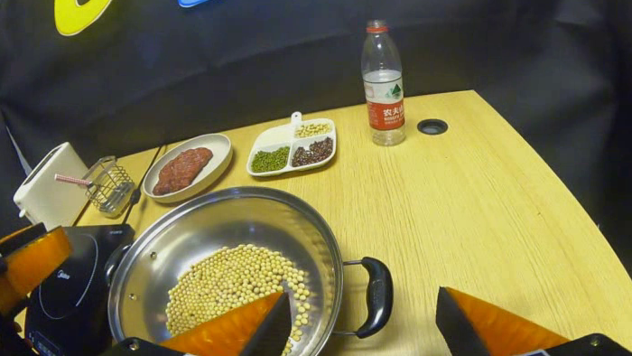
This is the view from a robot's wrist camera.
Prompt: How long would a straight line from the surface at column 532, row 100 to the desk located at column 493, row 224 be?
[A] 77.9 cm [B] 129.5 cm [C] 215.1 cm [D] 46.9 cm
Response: D

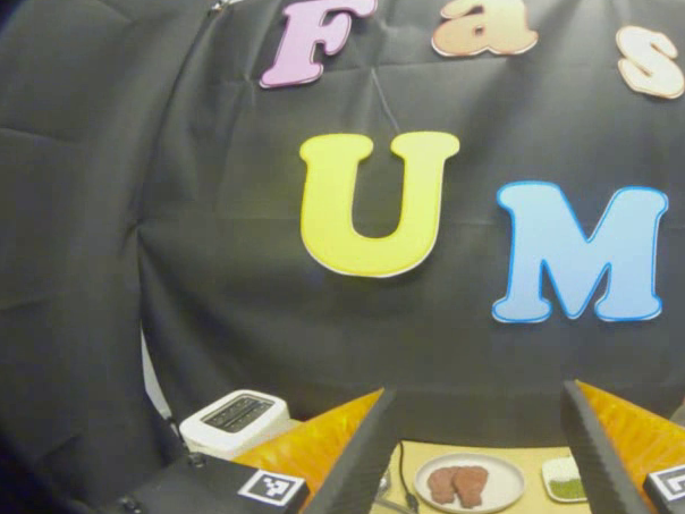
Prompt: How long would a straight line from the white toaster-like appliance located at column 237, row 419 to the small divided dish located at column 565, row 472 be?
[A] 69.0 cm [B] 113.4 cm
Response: A

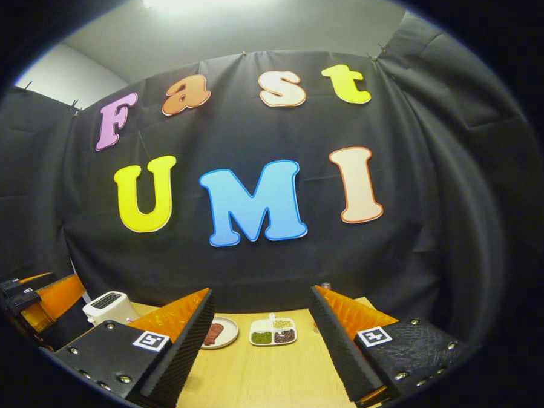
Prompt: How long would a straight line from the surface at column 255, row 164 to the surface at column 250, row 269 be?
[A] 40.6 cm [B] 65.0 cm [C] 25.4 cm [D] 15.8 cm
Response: A

